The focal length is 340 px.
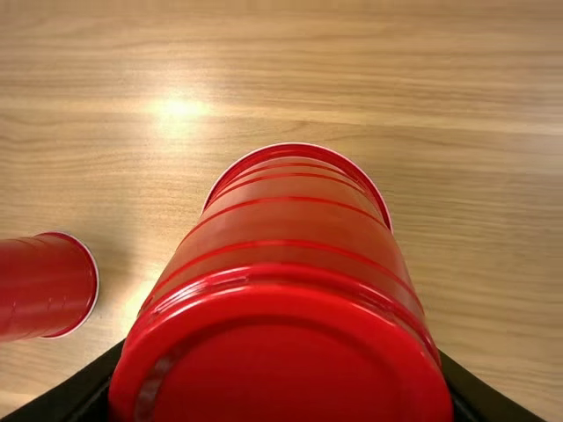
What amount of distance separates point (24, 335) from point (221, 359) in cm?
27.0

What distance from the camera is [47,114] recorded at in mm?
327

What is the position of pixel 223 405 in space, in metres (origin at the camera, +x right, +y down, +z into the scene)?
(-0.010, 0.038, 0.067)

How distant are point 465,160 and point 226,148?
0.20 meters

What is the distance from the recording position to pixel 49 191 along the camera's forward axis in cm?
31.8

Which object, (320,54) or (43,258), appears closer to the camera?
(43,258)

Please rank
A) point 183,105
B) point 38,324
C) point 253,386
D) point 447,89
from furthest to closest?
point 183,105 > point 447,89 > point 38,324 > point 253,386

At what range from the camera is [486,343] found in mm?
261

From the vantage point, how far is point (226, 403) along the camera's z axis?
6.6 cm

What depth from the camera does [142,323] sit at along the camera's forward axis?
63 mm

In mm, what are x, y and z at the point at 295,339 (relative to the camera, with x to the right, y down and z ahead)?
(3, 23, 61)

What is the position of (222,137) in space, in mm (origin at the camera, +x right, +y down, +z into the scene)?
(-48, -67, 304)

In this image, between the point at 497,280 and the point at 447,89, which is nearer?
the point at 497,280

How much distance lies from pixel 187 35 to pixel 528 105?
303mm

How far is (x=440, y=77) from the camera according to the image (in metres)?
0.29

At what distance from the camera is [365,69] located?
0.30 m

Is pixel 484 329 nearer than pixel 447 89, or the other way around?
pixel 484 329

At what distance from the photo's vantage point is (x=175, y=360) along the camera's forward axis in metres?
0.06

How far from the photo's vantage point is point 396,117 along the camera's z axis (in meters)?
0.29

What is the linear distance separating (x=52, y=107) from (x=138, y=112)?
3.55 inches

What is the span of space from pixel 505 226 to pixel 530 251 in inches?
1.04

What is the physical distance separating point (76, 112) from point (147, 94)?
7.2 centimetres

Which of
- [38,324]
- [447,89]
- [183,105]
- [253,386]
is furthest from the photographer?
[183,105]
